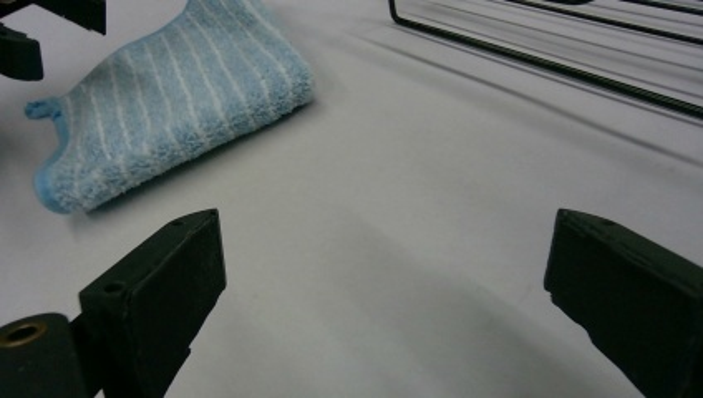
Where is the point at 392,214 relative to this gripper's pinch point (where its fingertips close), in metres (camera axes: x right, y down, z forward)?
(0.010, 0.001, 0.049)

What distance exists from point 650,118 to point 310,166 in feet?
0.526

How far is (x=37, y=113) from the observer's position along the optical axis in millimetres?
257

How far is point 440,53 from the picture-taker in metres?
0.221

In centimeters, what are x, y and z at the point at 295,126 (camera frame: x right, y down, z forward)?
(-3.2, -4.1, 20.9)

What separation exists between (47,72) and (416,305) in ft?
1.262

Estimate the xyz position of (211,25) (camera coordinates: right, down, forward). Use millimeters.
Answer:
(-101, -125, 258)

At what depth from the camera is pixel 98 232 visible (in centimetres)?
19.1

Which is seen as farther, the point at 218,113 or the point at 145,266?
the point at 218,113

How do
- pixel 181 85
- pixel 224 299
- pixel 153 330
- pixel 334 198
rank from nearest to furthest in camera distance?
1. pixel 153 330
2. pixel 224 299
3. pixel 334 198
4. pixel 181 85

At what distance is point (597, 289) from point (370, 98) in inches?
6.23

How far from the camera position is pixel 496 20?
0.752 ft

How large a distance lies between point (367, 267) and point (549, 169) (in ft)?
0.298

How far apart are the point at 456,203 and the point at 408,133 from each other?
0.050 m

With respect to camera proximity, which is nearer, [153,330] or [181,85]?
[153,330]

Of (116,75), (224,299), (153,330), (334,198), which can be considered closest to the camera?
(153,330)

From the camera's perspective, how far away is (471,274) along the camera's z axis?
138 mm

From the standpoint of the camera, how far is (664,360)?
0.067m

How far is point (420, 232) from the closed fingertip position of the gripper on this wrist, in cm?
4.6

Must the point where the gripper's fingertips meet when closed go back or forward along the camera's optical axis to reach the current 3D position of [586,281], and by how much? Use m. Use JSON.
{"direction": "back", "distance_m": 0.030}

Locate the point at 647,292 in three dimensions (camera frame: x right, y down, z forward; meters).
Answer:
(0.057, 0.018, 0.068)

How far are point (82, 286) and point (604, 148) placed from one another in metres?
0.251

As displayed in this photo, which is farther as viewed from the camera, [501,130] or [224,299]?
[501,130]

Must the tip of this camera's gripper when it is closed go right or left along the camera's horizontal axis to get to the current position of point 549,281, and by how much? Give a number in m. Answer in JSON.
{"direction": "right", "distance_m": 0.044}

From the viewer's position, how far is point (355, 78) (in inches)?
8.82

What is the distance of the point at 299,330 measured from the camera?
139 millimetres

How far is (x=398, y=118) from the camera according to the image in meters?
0.196
